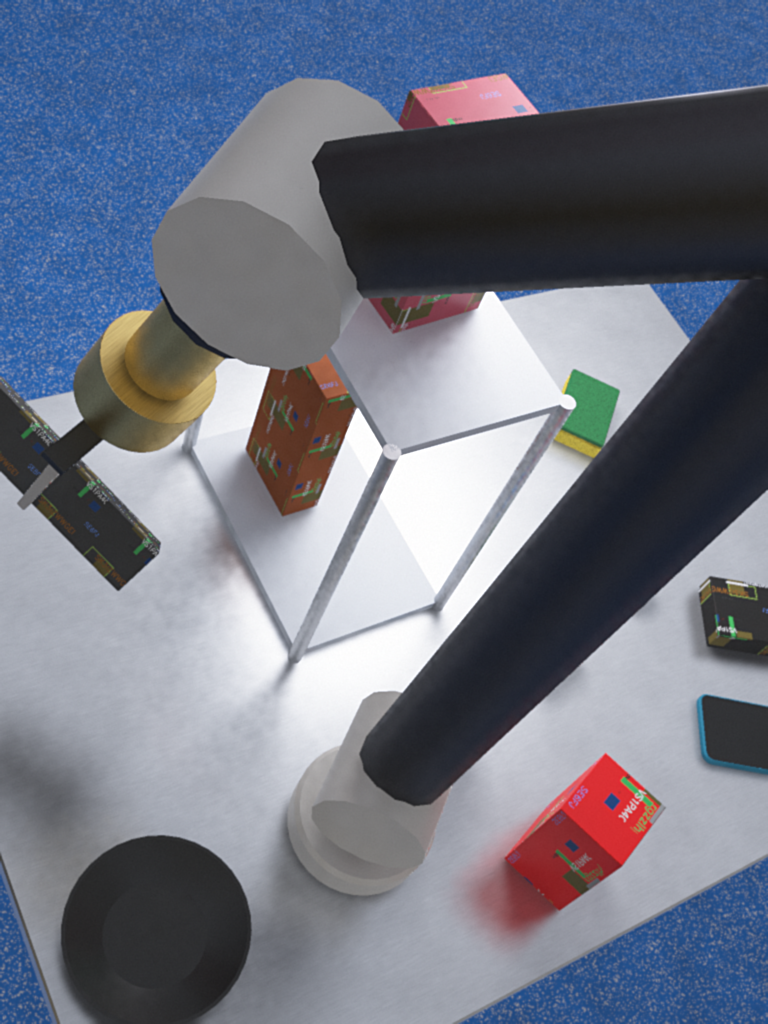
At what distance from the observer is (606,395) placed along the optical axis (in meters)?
1.346

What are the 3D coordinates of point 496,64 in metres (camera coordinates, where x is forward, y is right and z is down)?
(2.900, 0.272, -1.082)

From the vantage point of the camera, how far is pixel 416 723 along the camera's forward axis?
2.629 ft

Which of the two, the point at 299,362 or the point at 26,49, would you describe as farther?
the point at 26,49

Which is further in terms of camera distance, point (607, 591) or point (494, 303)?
point (494, 303)

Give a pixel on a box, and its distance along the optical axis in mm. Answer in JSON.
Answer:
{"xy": [299, 433], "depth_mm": 1072}

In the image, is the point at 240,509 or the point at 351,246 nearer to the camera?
the point at 351,246

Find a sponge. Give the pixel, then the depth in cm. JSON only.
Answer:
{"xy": [588, 413], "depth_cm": 132.3}

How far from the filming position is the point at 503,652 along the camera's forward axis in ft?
2.269

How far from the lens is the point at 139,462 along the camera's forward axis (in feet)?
3.802

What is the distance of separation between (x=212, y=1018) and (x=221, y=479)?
488mm

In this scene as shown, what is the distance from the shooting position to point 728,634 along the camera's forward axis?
1205mm

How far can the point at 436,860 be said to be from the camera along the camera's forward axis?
102.1 cm

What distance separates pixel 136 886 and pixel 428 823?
240mm

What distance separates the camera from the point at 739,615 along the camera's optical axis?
1.223 m

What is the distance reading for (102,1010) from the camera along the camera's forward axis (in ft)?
2.841

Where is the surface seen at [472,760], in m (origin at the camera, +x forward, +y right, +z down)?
(0.814, 0.060, 0.169)

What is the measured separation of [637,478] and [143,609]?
2.047 ft

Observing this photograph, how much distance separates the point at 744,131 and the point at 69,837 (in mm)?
754
